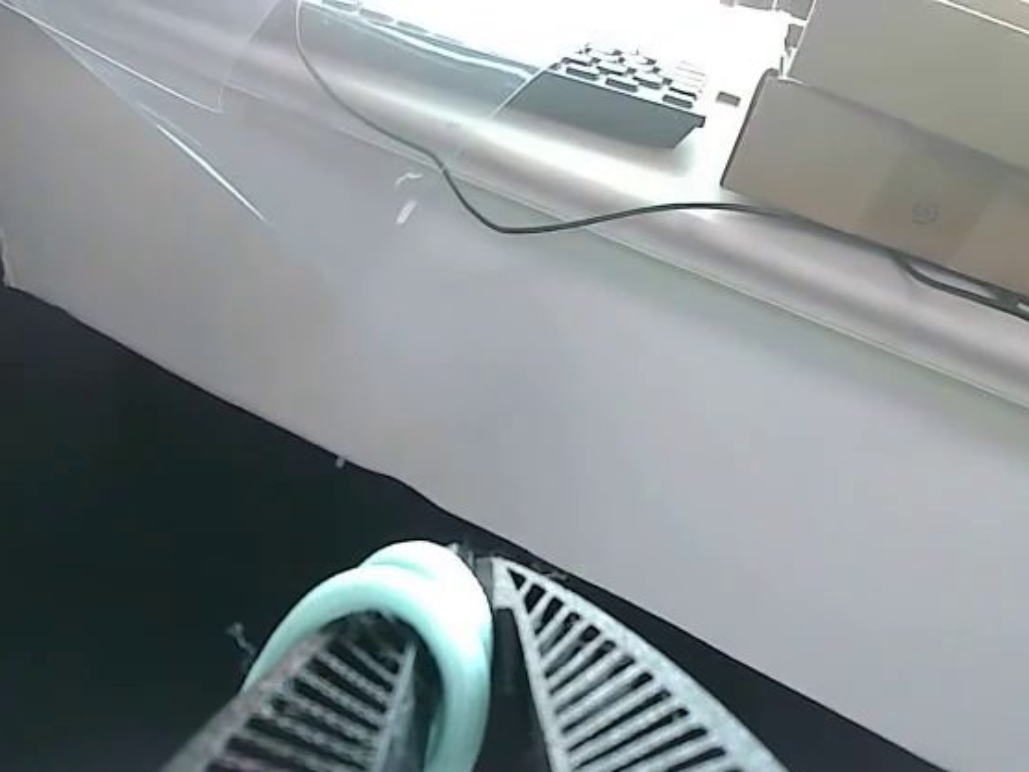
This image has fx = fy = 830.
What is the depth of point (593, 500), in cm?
50.7
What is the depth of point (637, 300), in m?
0.415
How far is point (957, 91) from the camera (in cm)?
32.2
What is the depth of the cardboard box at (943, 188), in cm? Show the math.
True size ≈ 4.7 cm
Edge pixels: (918, 256), (959, 147)
Apparent size = sqrt((959 - 918)^2 + (256 - 147)^2) = 116 px
Distance from the camera = focal length * true size / apparent size = 830 * 4.7 / 116 = 33.6 cm
